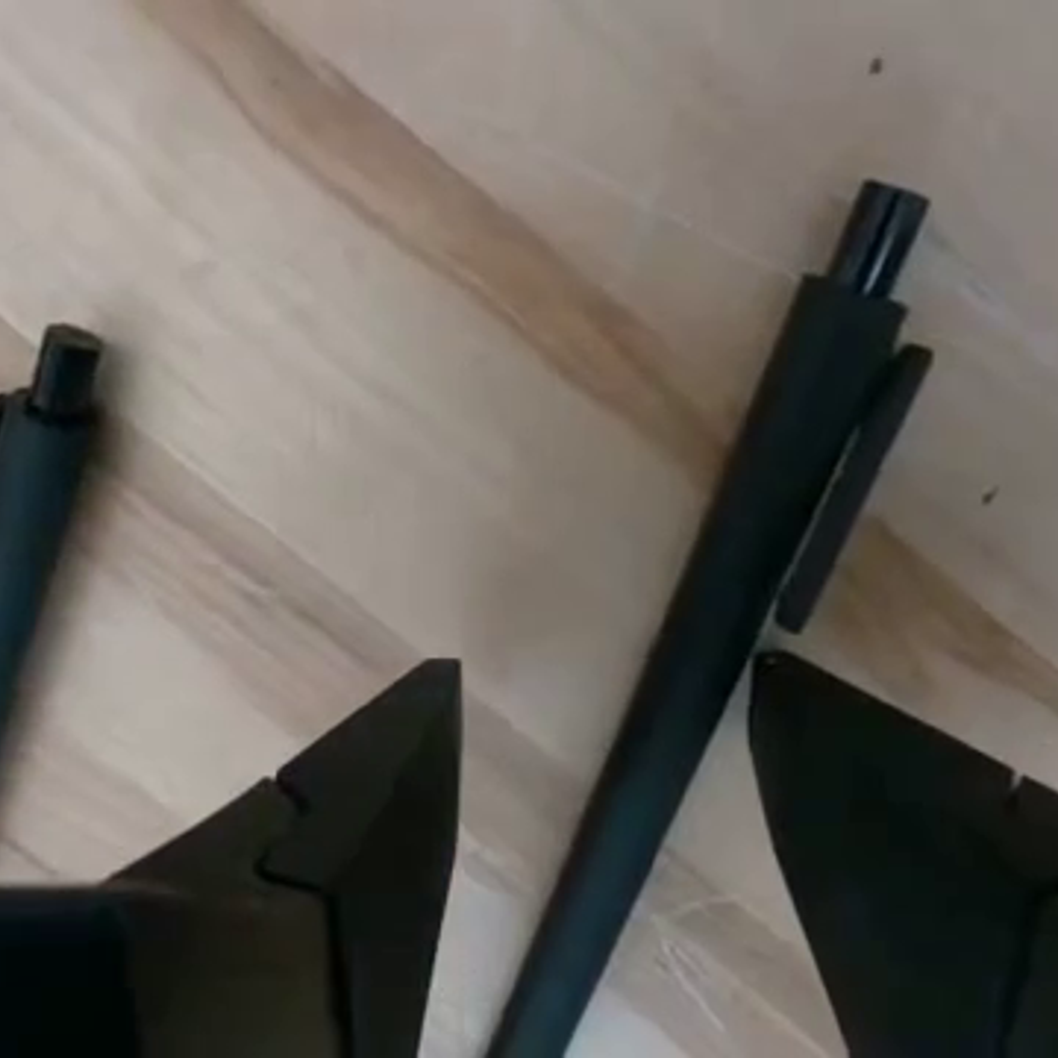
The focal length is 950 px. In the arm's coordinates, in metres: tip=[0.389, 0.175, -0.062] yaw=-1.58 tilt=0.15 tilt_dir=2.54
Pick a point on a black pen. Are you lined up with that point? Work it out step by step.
Black pen: at (733, 559)
Where the gripper would land: (607, 651)
Offset right in the picture ≈ 0.014 m
Offset up in the picture ≈ 0.016 m
Picture right, in the arm's axes = (cos(yaw), sin(yaw)) = (cos(-1.58), sin(-1.58)) = (-0.009, -1.000)
Picture up, in the arm's axes = (-sin(yaw), cos(yaw)) = (1.000, -0.009)
Move = offset right × picture right + offset up × picture up = 0.014 × (-0.009, -1.000) + 0.016 × (1.000, -0.009) = (0.016, -0.014) m
Goal = tip + move = (0.389, 0.175) + (0.016, -0.014) = (0.405, 0.161) m
Length of the move = √(0.016² + (-0.014)²) = 0.021 m
Lined up (within 0.02 m)? 0.021 ≥ 0.02, so no
